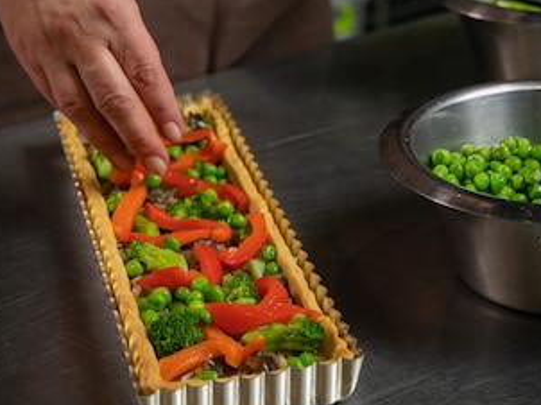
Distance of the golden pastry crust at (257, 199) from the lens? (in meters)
1.378 meters
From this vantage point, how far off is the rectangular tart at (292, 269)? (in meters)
1.287 meters
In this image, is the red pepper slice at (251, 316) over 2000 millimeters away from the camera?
no
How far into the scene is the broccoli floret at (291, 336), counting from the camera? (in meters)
1.214 meters
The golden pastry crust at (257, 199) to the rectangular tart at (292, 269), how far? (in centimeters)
9.8 centimeters
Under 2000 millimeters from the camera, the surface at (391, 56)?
yes
